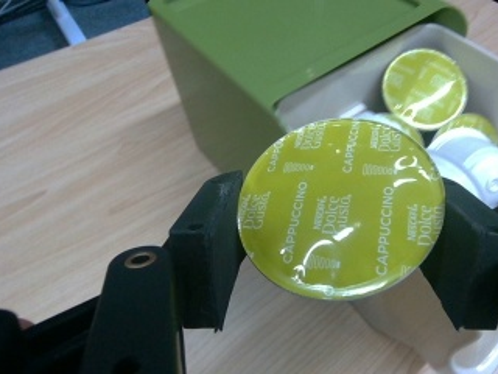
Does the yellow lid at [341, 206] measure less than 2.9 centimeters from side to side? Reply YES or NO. NO
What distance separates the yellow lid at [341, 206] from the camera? About 0.09 meters
